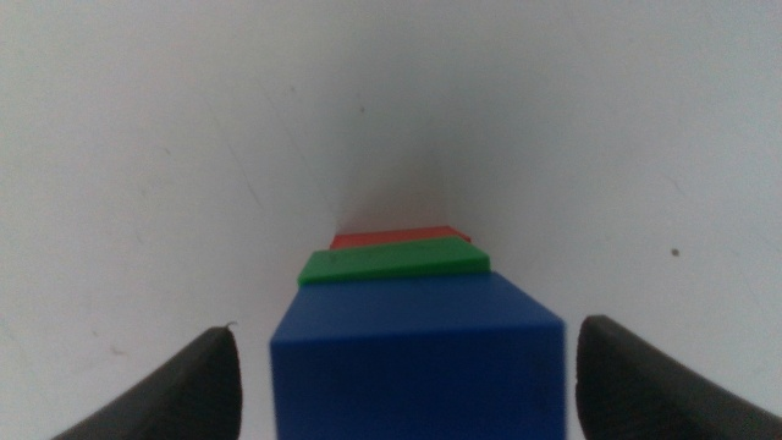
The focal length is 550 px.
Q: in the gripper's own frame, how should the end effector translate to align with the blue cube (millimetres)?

2 right and 3 up

